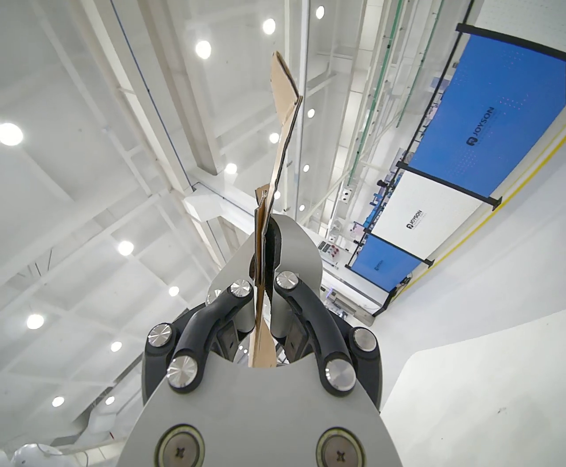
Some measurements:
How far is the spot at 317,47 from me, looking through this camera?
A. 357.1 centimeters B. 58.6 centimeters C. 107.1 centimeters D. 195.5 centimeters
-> A
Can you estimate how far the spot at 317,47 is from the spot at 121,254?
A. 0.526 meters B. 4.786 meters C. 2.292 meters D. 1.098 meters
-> B
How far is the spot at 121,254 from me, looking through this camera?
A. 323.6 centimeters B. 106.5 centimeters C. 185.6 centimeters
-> A
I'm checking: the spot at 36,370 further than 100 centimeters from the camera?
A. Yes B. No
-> A
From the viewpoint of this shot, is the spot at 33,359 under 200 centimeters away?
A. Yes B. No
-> B
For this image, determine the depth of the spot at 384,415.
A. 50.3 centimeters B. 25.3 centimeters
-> A
